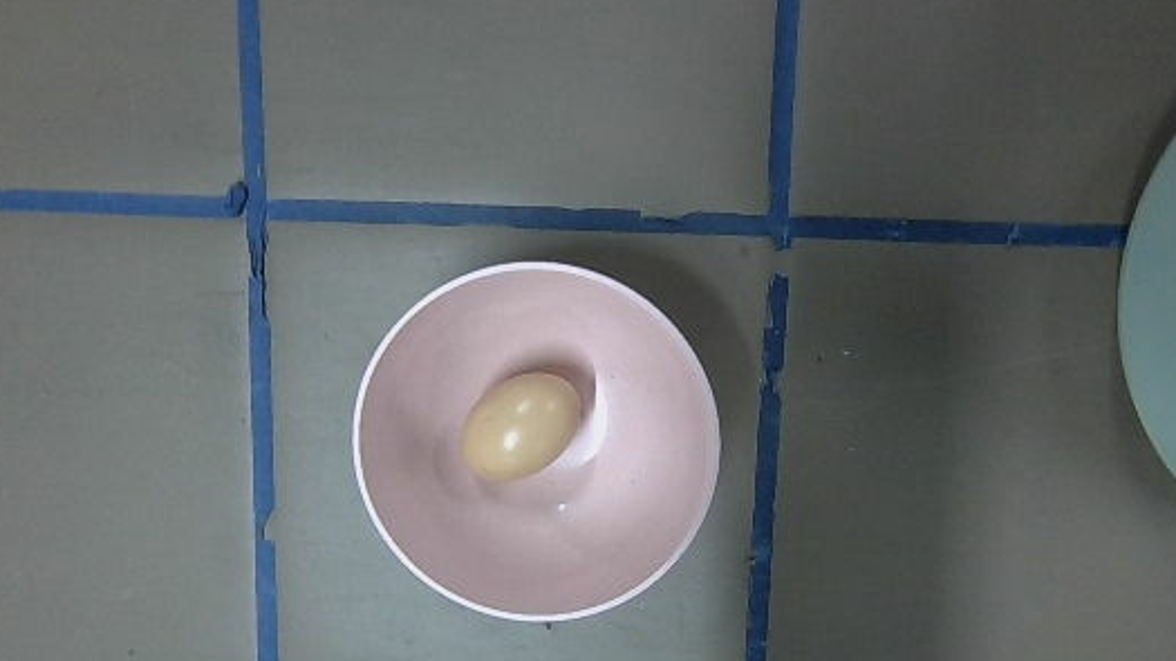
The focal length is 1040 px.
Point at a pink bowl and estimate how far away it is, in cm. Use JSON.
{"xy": [563, 543], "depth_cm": 48.0}
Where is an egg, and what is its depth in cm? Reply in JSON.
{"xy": [523, 424], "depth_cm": 45.3}
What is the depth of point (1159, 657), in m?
0.498
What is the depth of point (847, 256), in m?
0.468
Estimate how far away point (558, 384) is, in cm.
46.2
